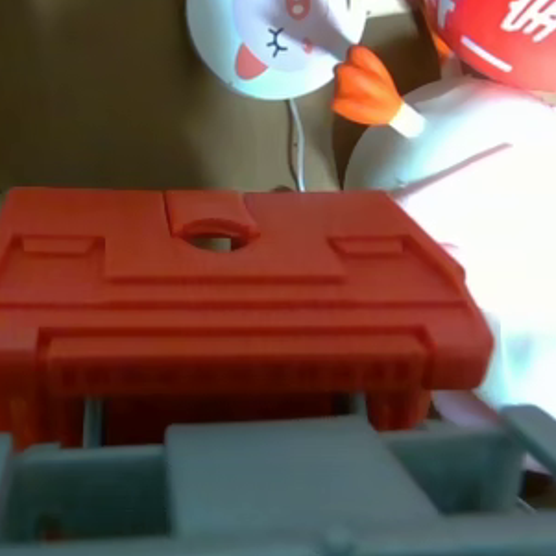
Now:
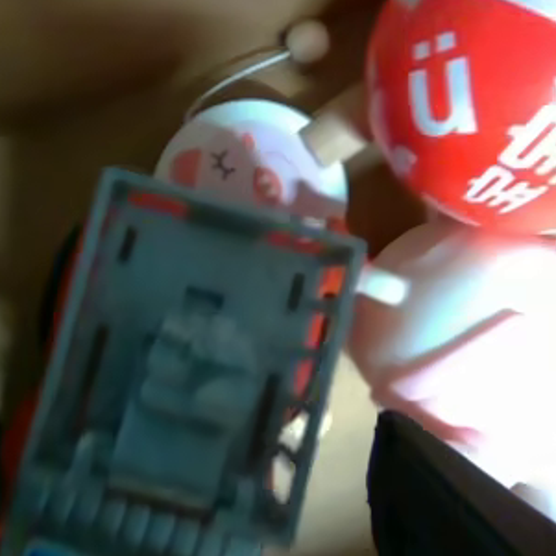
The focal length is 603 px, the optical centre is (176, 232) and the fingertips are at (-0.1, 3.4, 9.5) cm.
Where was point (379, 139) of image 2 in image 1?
out of view
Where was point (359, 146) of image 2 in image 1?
[397, 1]
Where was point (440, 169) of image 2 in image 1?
out of view
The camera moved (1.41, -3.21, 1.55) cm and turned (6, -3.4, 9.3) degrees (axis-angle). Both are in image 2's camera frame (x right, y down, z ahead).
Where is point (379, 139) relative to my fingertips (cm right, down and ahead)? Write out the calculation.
Match in image 1: out of view, so can't triangulate
Depth by eye: about 11.9 cm
Right of the camera = (x - centre x) * depth / focal length = (379 - 176) * 11.9 / 603 = 4.0 cm
Down from the camera = (y - centre y) * depth / focal length = (139 - 232) * 11.9 / 603 = -1.8 cm
Offset = (right, down, depth) - fingertips = (4.0, -1.8, 11.9) - (-0.1, 3.4, 9.5) = (4.1, -5.2, 2.4) cm
Would closing now pinch that exact spot? no
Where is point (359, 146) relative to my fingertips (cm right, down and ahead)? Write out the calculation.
Match in image 1: (397, 1)
Lens distortion: small
Corrected for the turn = (397, 1) rotated by (-6, 3.4, -9.3) degrees = (394, 32)
Disparity in y = 32 - 146 = -114 px
Pixels from centre = 32 - 232 = -200 px
Depth = (focal length * move down - pixels from centre * move ahead) / disparity = (603 * (-3.21) - (-200) * 1.55) / (-114) = (-1935.63 - (-310)) / (-114) = -1625.63 / (-114) = 14.3 cm
Right of the camera = (x - centre x) * depth / focal length = (359 - 176) * 14.3 / 603 = 4.3 cm
Down from the camera = (y - centre y) * depth / focal length = (146 - 232) * 14.3 / 603 = -2.0 cm
Offset = (right, down, depth) - fingertips = (4.3, -2.0, 14.3) - (-0.1, 3.4, 9.5) = (4.4, -5.4, 4.8) cm
Would closing now pinch that exact spot? no
